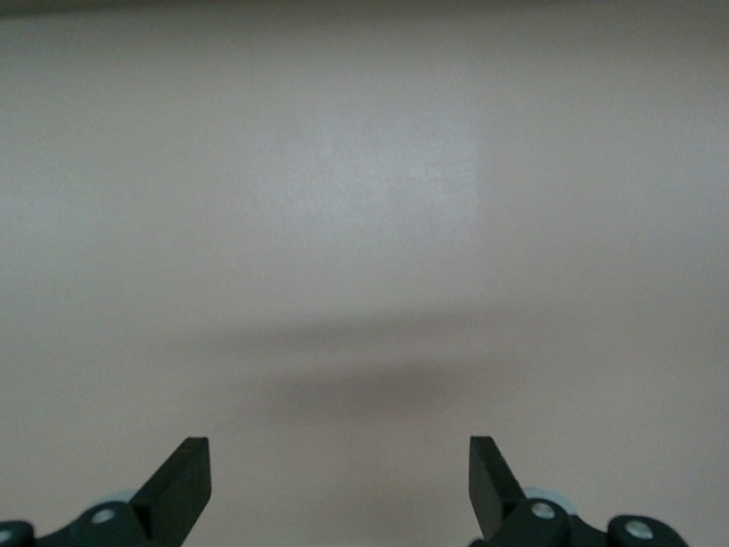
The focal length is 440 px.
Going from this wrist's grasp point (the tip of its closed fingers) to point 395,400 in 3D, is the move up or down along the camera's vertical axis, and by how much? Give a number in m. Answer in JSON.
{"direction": "down", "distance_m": 0.095}

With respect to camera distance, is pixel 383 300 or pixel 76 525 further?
pixel 383 300

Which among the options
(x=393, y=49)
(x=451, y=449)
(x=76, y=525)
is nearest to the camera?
(x=76, y=525)

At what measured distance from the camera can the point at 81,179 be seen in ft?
1.803

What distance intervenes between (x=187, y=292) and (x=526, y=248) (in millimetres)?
434

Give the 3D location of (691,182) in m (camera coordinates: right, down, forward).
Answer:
(0.408, -0.120, 0.551)

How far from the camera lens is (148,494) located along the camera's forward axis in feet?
0.379

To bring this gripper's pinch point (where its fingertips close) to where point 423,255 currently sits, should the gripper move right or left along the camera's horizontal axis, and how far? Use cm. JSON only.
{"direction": "right", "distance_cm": 8.0}

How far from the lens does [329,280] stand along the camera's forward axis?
1.834 feet

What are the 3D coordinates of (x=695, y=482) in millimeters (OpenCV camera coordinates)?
(432, 269, 578)

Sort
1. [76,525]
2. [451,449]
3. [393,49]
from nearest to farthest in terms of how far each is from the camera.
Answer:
1. [76,525]
2. [393,49]
3. [451,449]

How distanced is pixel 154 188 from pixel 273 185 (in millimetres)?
151

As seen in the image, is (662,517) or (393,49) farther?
(662,517)

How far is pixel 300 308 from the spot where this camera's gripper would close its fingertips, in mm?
405

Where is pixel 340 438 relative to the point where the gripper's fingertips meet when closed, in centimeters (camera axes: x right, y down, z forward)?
(-2.6, 14.5, 40.9)

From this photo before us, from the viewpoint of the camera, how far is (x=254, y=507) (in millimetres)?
580

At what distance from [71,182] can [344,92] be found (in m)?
0.361

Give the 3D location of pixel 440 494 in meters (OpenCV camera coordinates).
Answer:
(0.095, 0.284, 0.578)

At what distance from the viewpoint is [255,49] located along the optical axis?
1.765 ft

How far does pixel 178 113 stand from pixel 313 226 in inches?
8.58

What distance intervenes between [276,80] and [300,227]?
182 millimetres

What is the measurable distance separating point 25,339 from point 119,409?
150 mm

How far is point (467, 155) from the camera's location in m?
0.548

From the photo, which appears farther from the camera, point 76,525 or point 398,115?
point 398,115

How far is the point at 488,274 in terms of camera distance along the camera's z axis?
559 mm

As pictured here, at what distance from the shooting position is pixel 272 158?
0.548 meters

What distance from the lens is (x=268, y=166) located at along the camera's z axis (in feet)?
1.800
